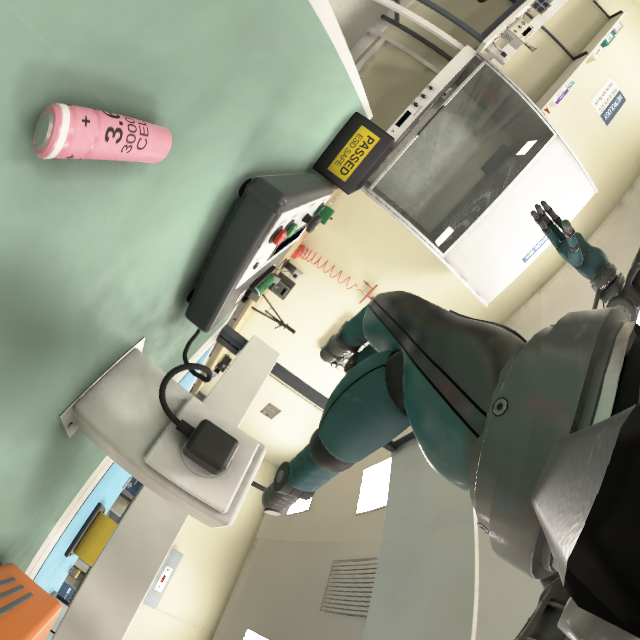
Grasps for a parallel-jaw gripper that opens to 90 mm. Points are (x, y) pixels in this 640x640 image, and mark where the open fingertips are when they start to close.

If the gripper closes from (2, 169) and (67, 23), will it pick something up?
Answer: No

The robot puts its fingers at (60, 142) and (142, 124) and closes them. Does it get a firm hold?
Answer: No

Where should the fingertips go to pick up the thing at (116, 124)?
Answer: [[87, 176], [128, 84]]

